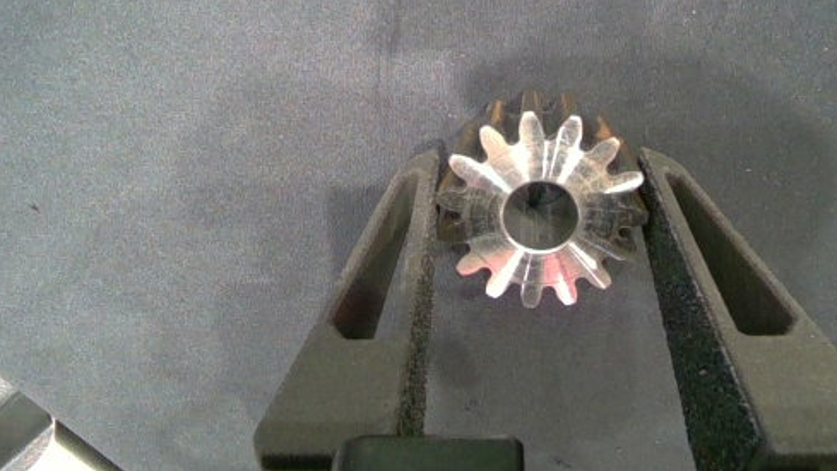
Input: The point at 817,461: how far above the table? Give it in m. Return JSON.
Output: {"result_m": 0.07}
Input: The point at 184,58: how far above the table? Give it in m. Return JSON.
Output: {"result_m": 0.00}
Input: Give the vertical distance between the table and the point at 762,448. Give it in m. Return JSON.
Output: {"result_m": 0.07}
